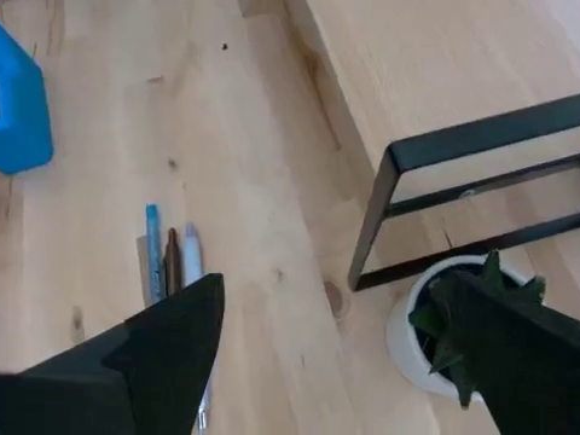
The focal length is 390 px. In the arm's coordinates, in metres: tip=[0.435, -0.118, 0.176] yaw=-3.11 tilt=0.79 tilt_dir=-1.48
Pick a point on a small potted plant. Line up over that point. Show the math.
Small potted plant: pixel (425, 355)
Going straight down, the gripper lands at: (329, 353)
Offset right in the picture ≈ 0.048 m
Offset up in the picture ≈ -0.009 m
Picture right, in the arm's axes = (cos(yaw), sin(yaw)) = (cos(-3.11), sin(-3.11)) = (-1.000, -0.032)
Picture up, in the arm's axes = (-sin(yaw), cos(yaw)) = (0.032, -1.000)
Move = offset right × picture right + offset up × picture up = 0.048 × (-1.000, -0.032) + (-0.009) × (0.032, -1.000) = (-0.048, 0.007) m
Goal = tip + move = (0.435, -0.118) + (-0.048, 0.007) = (0.387, -0.111) m
Distance to move = √((-0.048)² + 0.007²) = 0.049 m
Lined up already (within 0.02 m)? 0.049 ≥ 0.02, so no
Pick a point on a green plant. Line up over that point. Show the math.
Green plant: pixel (429, 318)
Going straight down, the gripper lands at: (329, 353)
Offset right in the picture ≈ 0.050 m
Offset up in the picture ≈ 0.009 m
Picture right, in the arm's axes = (cos(yaw), sin(yaw)) = (cos(-3.11), sin(-3.11)) = (-1.000, -0.032)
Picture up, in the arm's axes = (-sin(yaw), cos(yaw)) = (0.032, -1.000)
Move = offset right × picture right + offset up × picture up = 0.050 × (-1.000, -0.032) + 0.009 × (0.032, -1.000) = (-0.050, -0.011) m
Goal = tip + move = (0.435, -0.118) + (-0.050, -0.011) = (0.385, -0.129) m
Distance to move = √((-0.050)² + (-0.011)²) = 0.051 m
Lined up already (within 0.02 m)? 0.051 ≥ 0.02, so no
